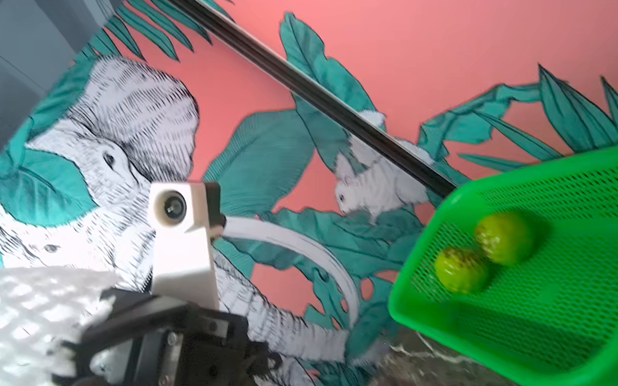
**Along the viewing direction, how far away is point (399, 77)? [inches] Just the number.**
26.5

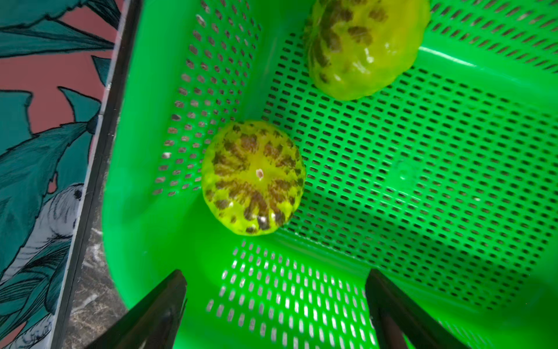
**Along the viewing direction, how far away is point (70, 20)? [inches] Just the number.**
7.3

